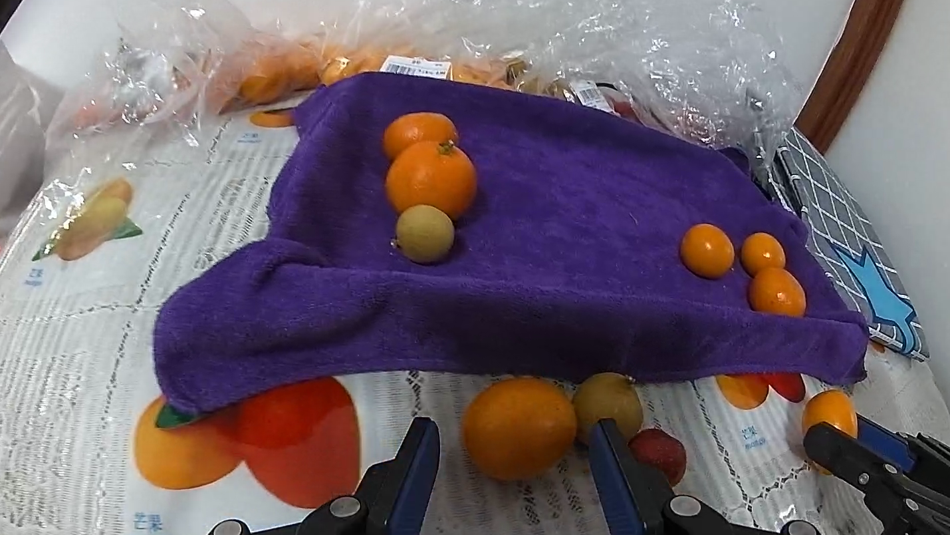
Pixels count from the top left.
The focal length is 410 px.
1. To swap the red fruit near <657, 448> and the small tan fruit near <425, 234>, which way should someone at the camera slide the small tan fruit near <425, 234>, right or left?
Right.
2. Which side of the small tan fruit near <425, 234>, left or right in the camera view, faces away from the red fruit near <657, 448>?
Left.
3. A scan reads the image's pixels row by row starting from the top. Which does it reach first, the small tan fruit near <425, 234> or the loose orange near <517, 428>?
The small tan fruit.
